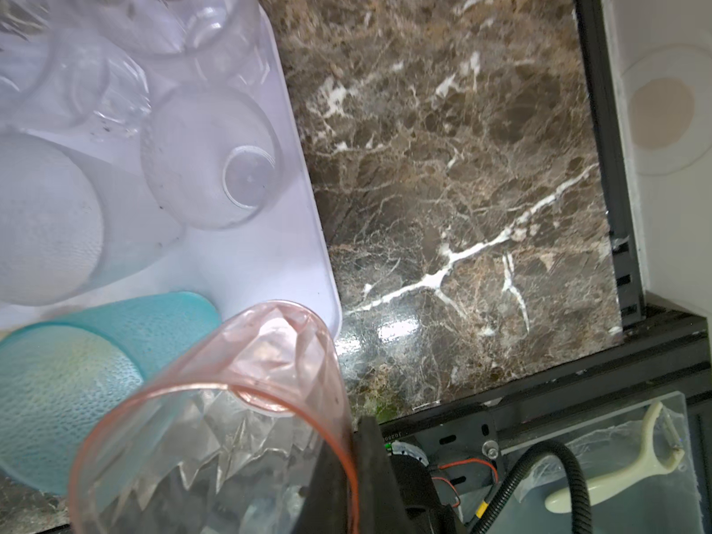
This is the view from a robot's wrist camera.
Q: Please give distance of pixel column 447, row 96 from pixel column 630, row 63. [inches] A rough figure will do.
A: roughly 8 inches
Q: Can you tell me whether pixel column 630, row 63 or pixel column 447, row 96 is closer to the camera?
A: Closer: pixel column 447, row 96
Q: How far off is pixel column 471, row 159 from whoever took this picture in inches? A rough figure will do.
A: Looks like 10 inches.
